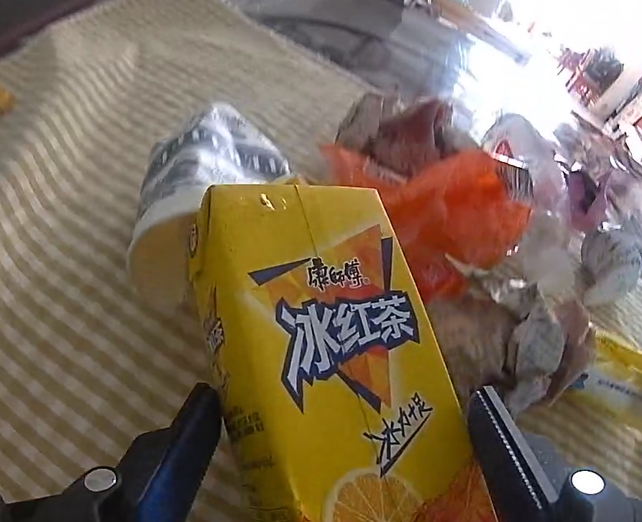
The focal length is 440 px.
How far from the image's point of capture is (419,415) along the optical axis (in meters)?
0.10

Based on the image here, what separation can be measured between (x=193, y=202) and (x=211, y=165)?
0.075 feet

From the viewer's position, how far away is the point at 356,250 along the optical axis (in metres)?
0.12

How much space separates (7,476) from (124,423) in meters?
0.05

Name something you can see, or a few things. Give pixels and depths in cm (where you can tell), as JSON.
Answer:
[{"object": "orange plastic bag", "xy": [438, 216], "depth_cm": 19.6}, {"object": "yellow wrapper", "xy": [625, 381], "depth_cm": 18.5}, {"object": "paper cup", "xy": [194, 201]}, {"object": "yellow iced-tea carton", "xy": [338, 396], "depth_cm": 9.7}]

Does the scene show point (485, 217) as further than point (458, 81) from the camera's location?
No

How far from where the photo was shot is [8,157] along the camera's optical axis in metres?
0.18

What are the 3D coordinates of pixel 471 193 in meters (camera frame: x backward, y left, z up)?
(-0.200, -0.071, 0.032)

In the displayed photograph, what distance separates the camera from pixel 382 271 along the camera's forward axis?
0.12m

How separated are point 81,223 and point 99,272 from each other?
28 millimetres

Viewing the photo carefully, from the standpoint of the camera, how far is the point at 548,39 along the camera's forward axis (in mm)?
4120

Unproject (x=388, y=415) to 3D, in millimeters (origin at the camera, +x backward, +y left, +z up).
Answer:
(-99, -16, -36)

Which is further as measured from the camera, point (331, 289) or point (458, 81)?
point (458, 81)

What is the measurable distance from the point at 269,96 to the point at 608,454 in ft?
1.05

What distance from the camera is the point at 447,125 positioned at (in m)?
0.26

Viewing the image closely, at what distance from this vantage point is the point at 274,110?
28.5 centimetres

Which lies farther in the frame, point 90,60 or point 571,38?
point 571,38

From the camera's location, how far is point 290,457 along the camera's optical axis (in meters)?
0.09
